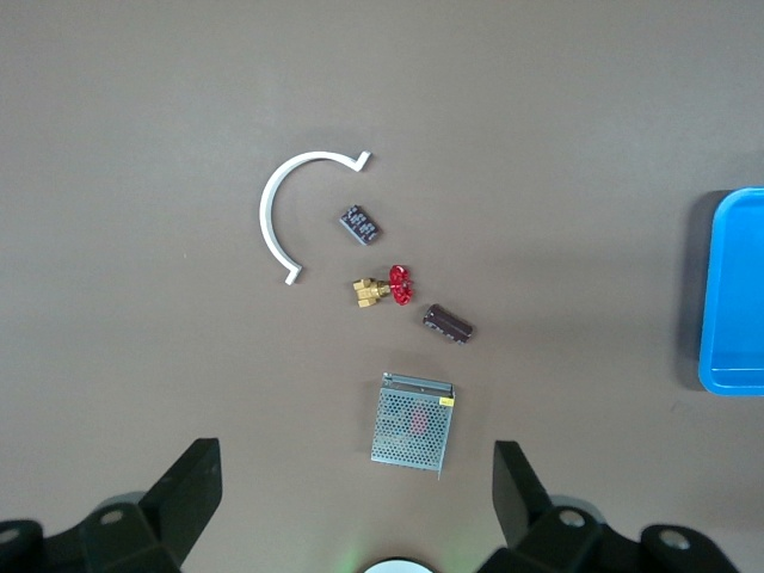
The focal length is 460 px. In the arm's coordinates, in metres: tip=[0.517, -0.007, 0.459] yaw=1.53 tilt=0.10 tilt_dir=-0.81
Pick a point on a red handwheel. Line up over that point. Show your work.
Red handwheel: at (401, 289)
Spot straight below the gripper: (401, 287)
Offset right in the image ≈ 0.001 m
Offset up in the image ≈ -0.004 m
Image right, in the arm's axes = (cos(yaw), sin(yaw)) = (cos(1.53), sin(1.53)) = (0.041, 0.999)
Image up, in the arm's axes = (-sin(yaw), cos(yaw)) = (-0.999, 0.041)
Move = offset right × image right + offset up × image up = 0.001 × (0.041, 0.999) + (-0.004) × (-0.999, 0.041) = (0.004, 0.001) m
Target = tip + move = (0.517, -0.007) + (0.004, 0.001) = (0.521, -0.006) m
Distance to move = √(0.004² + 0.001²) = 0.004 m
Lined up before the move (within 0.02 m)? 0.004 < 0.02, so yes
